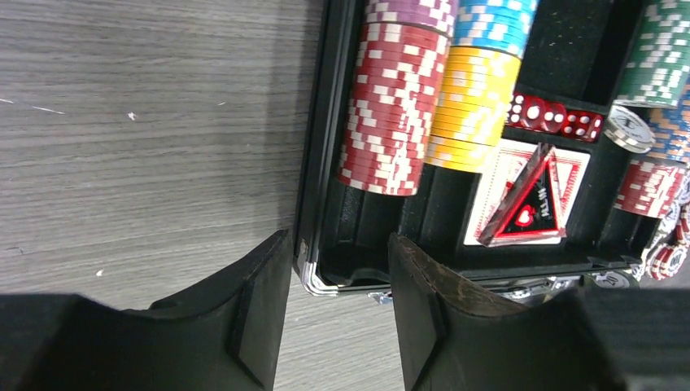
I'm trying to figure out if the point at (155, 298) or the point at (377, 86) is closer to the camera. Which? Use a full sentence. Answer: Of the point at (155, 298) and the point at (377, 86), the shallower in depth is the point at (377, 86).
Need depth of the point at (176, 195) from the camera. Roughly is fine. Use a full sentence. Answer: Measured from the camera, the point at (176, 195) is 0.16 meters away.
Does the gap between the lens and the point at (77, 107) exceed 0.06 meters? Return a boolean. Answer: true
